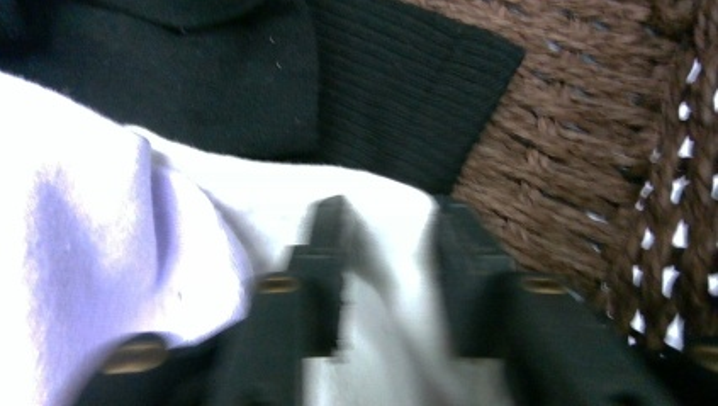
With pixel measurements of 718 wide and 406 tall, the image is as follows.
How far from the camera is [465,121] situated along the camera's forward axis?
10.4 centimetres

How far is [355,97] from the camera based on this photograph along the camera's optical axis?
4.17 inches

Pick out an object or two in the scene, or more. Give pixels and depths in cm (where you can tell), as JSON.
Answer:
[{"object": "black cloth", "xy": [338, 82], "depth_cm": 10.6}, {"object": "white cloth", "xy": [372, 203]}]

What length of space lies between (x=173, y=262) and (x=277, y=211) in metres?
0.023

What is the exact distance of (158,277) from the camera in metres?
0.073

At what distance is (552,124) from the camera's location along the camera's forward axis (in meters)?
0.115

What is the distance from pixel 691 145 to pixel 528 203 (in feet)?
0.136

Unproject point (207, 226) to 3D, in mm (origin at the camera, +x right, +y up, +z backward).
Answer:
(-30, -5, -74)

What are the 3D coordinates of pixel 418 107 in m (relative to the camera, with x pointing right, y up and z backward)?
(0.017, 0.027, -0.105)

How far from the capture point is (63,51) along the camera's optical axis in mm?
94

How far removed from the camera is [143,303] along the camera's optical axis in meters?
0.071

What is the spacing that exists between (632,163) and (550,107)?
0.030m

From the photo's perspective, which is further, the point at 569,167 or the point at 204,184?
the point at 569,167

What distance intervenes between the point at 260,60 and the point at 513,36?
0.256 ft

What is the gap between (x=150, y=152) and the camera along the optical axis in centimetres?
7.5

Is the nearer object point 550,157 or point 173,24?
point 173,24

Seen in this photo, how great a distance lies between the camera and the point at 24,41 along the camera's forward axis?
9.1 cm

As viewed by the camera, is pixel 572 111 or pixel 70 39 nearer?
pixel 70 39
